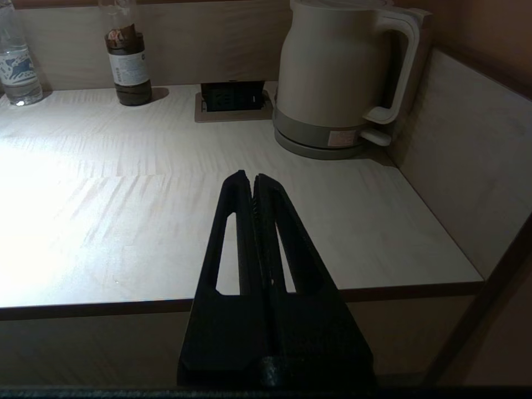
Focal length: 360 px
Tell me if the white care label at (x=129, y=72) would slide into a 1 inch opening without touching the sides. no
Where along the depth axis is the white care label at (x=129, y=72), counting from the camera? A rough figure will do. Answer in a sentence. The white care label at (x=129, y=72) lies at roughly 0.62 metres from the camera.
